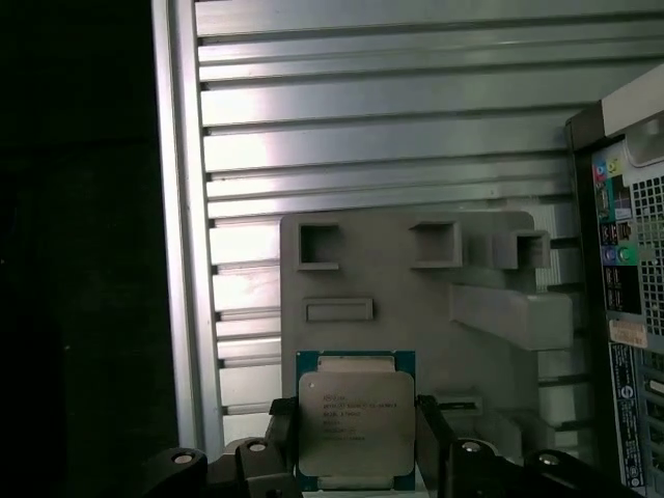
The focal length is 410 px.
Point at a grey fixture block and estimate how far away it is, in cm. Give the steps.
Location: (535, 322)
Edge pixels: (509, 342), (514, 290)
Size in the image = sqrt((514 - 509)^2 + (342 - 290)^2) = 52 px
Actual size: about 2.8 cm
Distance = focal length * actual size / size in the image = 410 * 2.8 / 52 = 22.1 cm
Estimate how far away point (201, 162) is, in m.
0.35
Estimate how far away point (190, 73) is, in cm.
35.5
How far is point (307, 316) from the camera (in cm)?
33.4
